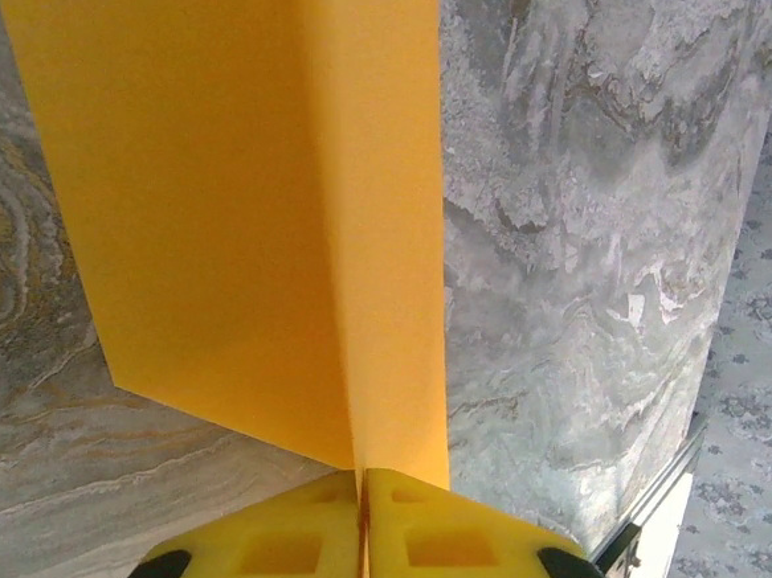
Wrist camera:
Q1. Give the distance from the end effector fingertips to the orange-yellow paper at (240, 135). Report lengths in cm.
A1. 6.4 cm

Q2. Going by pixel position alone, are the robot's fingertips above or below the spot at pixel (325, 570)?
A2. above

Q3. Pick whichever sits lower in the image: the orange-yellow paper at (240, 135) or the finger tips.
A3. the finger tips

